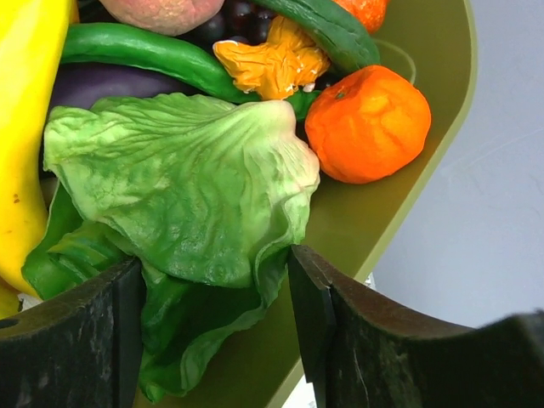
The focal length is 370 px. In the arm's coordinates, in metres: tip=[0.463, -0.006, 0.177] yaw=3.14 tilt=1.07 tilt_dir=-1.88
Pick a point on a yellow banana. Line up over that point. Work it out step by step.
Yellow banana: at (15, 40)
Going straight down, the gripper lands at: (222, 251)
Offset right in the image ≈ -0.078 m
Offset up in the image ≈ 0.078 m
Image right, in the arm's axes = (cos(yaw), sin(yaw)) = (cos(3.14), sin(3.14)) = (-1.000, 0.002)
Image up, in the arm's axes = (-sin(yaw), cos(yaw)) = (-0.002, -1.000)
Move = offset right × image right + offset up × image up = -0.078 × (-1.000, 0.002) + 0.078 × (-0.002, -1.000) = (0.078, -0.078) m
Goal = tip + move = (0.463, -0.006) + (0.078, -0.078) = (0.541, -0.084) m
Distance to move = √(0.078² + (-0.078)²) = 0.110 m
Already lined up (within 0.02 m)? 0.110 ≥ 0.02, so no
